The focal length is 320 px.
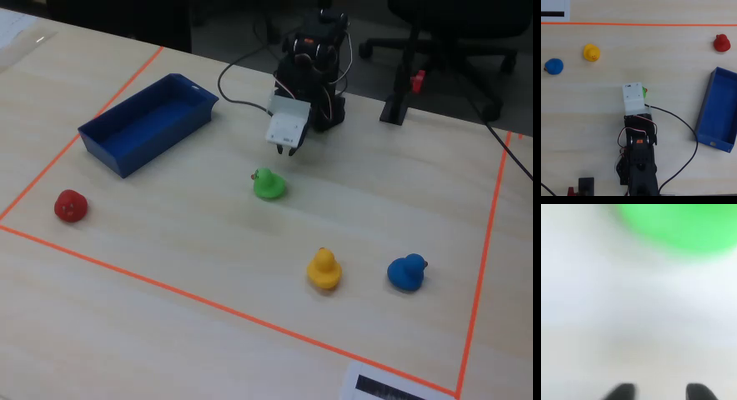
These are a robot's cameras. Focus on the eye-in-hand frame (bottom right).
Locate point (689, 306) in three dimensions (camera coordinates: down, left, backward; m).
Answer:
(0.002, -0.025, -0.157)

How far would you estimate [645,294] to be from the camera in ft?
0.510

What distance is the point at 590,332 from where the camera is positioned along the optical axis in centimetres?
15.1

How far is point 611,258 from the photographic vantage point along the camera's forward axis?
0.512ft

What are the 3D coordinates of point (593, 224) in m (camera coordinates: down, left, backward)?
(-0.039, 0.023, -0.157)

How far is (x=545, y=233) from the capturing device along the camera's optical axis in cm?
15.5

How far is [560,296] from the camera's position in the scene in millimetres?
152

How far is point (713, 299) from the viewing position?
15.8 cm

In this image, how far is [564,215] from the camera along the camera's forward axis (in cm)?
15.6

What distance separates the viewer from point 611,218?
0.520 ft

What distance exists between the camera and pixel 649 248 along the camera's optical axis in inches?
6.23
